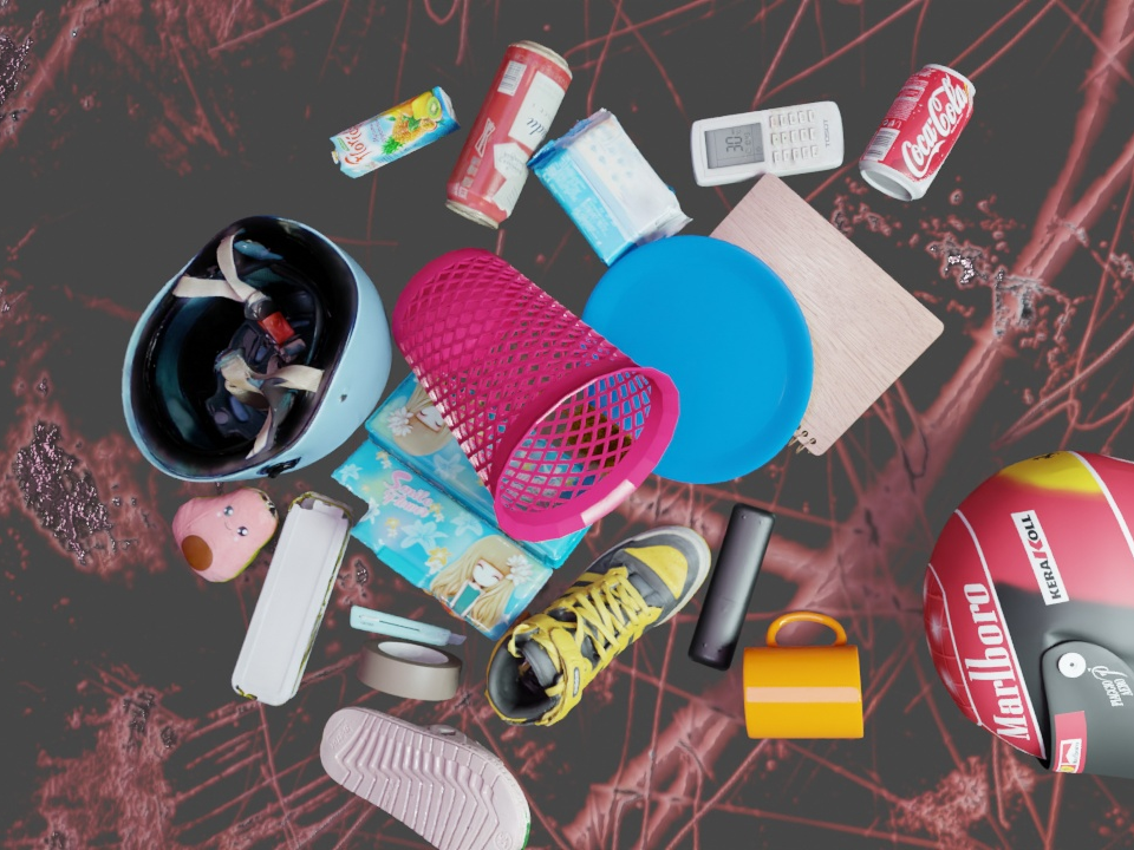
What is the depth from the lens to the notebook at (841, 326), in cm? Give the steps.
Edge pixels: (712, 232), (886, 390)
True span parallel to the image plane ~ 21.3 cm
Span in the image = sqrt((886 - 712)**2 + (390 - 232)**2) = 235 px
Focal length ~ 1080 px
Distance from the camera = focal length * true span / span in the image = 1080 * 21.3 / 235 = 97.9 cm
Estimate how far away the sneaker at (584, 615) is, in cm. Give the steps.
Edge pixels: (495, 713), (695, 531)
True span parallel to the image plane ~ 23.9 cm
Span in the image = sqrt((695 - 495)**2 + (713 - 531)**2) = 270 px
Distance from the camera = focal length * true span / span in the image = 1080 * 23.9 / 270 = 95.6 cm
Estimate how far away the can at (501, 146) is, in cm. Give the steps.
Edge pixels: (548, 48), (470, 220)
True span parallel to the image plane ~ 18.0 cm
Span in the image = sqrt((548 - 470)**2 + (220 - 48)**2) = 189 px
Distance from the camera = focal length * true span / span in the image = 1080 * 18.0 / 189 = 102.9 cm
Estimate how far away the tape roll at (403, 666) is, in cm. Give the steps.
Edge pixels: (358, 662), (461, 679)
True span parallel to the image plane ~ 9.6 cm
Span in the image = sqrt((461 - 358)**2 + (679 - 662)**2) = 104 px
Distance from the camera = focal length * true span / span in the image = 1080 * 9.6 / 104 = 99.7 cm
